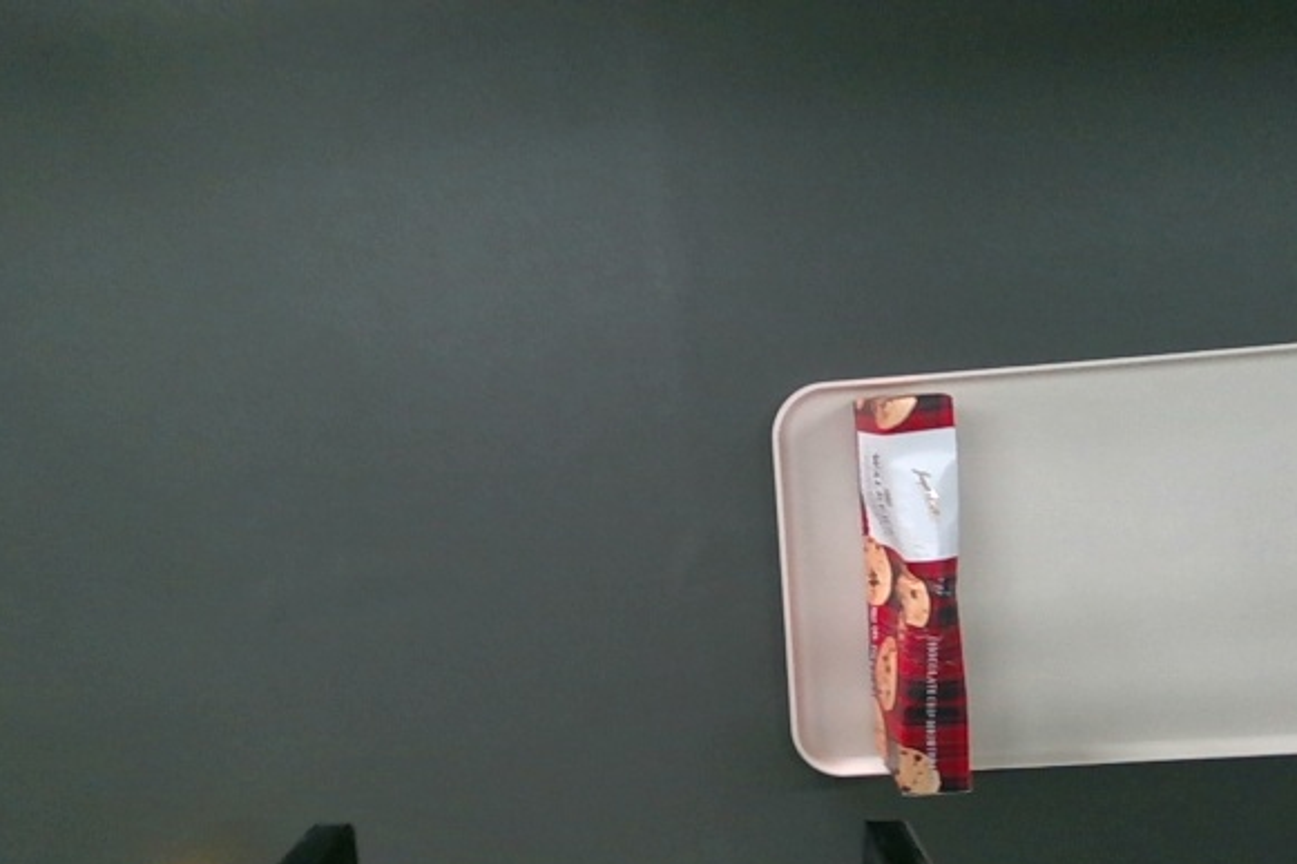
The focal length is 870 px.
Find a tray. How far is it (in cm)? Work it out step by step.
Location: (1168, 545)
Endpoints: (1071, 364), (1096, 761)
Size in the image = √((1096 - 1071)² + (761 - 364)²) = 398 px
Physical size ≈ 25.6 cm
Depth = focal length · physical size / size in the image = 870 · 25.6 / 398 = 56.0 cm
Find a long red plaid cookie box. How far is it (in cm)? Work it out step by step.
Location: (907, 436)
Endpoints: (903, 395), (927, 792)
Size in the image = √((927 - 903)² + (792 - 395)²) = 398 px
Physical size ≈ 22.9 cm
Depth = focal length · physical size / size in the image = 870 · 22.9 / 398 = 50.1 cm
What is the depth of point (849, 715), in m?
0.576
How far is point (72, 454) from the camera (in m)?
0.601
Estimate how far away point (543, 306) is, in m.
0.557
